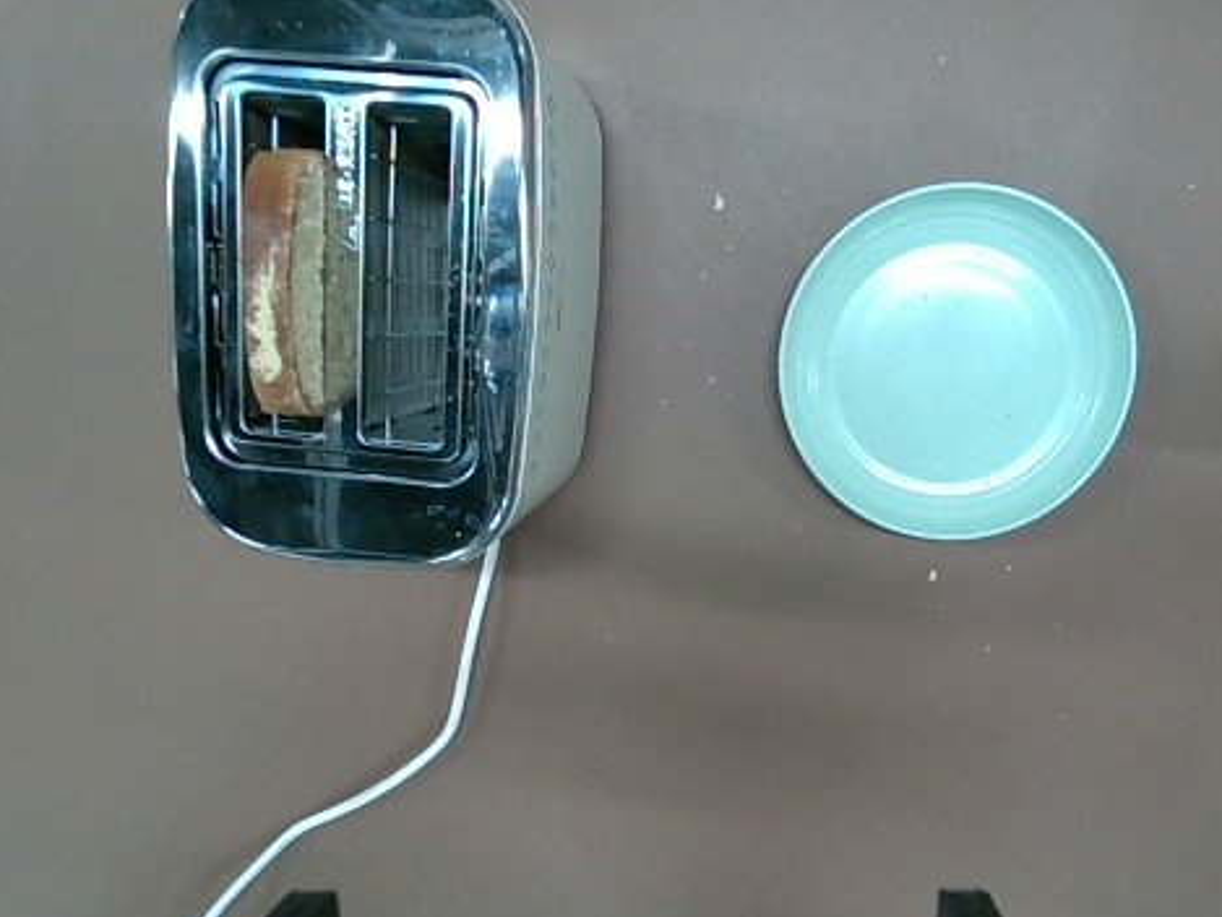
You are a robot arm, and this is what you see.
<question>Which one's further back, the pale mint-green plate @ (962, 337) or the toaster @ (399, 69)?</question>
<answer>The pale mint-green plate</answer>
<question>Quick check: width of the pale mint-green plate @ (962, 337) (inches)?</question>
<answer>Around 7.7 in</answer>
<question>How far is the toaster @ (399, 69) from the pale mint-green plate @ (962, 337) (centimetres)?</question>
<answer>Around 33.1 cm</answer>
